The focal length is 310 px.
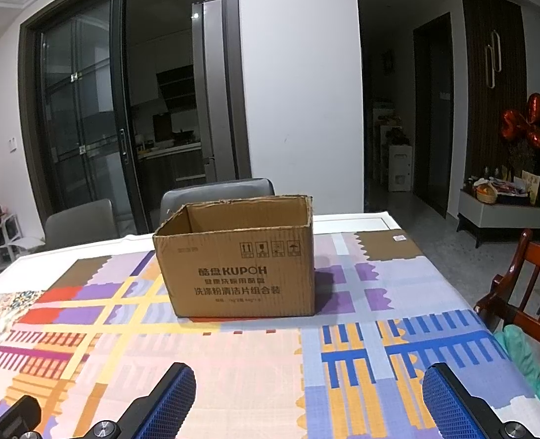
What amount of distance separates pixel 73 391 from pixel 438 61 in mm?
3561

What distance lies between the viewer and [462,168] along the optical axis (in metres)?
2.28

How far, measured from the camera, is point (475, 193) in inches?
79.84

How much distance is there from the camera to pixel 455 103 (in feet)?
7.47

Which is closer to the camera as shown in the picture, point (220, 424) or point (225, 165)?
point (220, 424)

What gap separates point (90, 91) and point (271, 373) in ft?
6.49

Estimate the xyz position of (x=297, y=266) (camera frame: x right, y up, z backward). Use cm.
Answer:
(3.8, -6.4, -41.5)

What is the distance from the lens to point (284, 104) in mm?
1485

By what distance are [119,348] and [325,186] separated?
1370 millimetres

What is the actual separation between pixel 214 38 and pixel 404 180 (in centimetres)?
287.0

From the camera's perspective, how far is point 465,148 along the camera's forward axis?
2.19 m

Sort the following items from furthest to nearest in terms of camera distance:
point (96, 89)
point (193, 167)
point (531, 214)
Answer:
point (193, 167) > point (531, 214) > point (96, 89)

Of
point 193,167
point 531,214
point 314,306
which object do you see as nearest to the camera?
point 314,306

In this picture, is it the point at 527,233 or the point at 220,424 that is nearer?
the point at 220,424

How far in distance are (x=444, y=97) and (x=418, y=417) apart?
10.261 feet

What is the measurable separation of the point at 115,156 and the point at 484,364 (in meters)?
2.00

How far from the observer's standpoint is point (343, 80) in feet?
4.66

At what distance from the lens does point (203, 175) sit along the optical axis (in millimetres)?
3633

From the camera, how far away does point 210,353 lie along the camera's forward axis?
1.304ft

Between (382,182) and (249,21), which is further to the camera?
(382,182)

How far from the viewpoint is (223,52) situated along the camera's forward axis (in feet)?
4.88

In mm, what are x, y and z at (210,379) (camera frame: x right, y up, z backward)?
(-82, -201, -350)

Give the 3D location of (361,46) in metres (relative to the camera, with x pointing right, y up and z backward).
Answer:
(0.428, 0.918, -1.352)
